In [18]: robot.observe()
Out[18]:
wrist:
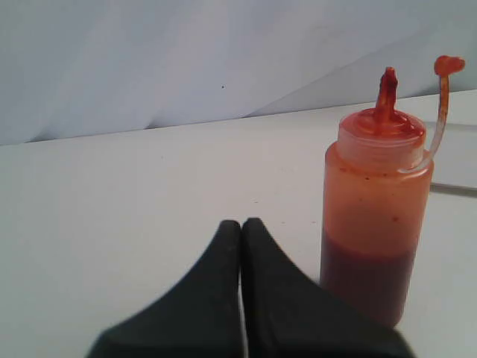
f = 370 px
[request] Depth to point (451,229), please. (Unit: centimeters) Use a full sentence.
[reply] The camera is separated from point (451,229) by 37.0 centimeters.
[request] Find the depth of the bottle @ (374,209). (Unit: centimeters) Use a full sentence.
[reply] The range from the camera to the bottle @ (374,209) is 23.3 centimeters.
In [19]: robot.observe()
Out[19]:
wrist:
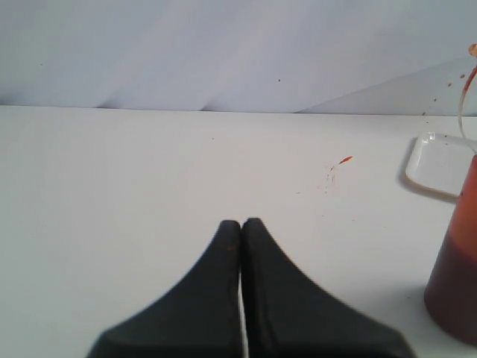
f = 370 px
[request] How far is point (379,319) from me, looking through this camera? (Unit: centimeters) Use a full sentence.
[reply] The depth of point (379,319) is 30.2 centimeters.
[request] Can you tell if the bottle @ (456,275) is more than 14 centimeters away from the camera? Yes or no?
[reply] yes
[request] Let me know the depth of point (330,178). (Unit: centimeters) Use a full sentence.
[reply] In this image, the depth of point (330,178) is roughly 47.9 centimeters.
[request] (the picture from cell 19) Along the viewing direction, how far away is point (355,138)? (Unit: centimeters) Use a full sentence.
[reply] Measured from the camera, point (355,138) is 57.4 centimeters away.
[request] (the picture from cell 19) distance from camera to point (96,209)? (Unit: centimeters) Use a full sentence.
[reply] The depth at point (96,209) is 42.5 centimeters.
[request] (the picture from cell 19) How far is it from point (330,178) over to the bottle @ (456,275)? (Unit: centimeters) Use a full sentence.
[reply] Measured point to point, point (330,178) and the bottle @ (456,275) are 22.6 centimeters apart.
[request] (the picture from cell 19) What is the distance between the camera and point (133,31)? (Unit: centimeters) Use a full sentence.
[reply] The range from the camera to point (133,31) is 58.8 centimeters.
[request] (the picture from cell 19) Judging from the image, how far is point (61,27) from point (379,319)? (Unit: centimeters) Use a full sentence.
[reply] A string stretched from point (61,27) to point (379,319) would measure 59.8 centimeters.
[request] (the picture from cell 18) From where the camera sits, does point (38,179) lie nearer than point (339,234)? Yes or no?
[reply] no
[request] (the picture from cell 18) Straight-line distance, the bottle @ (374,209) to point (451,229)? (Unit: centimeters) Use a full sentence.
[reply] From the bottle @ (374,209) to point (451,229) it is 19.0 centimeters.
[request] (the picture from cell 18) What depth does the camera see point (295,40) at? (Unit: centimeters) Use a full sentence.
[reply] The estimated depth of point (295,40) from the camera is 61.1 centimeters.
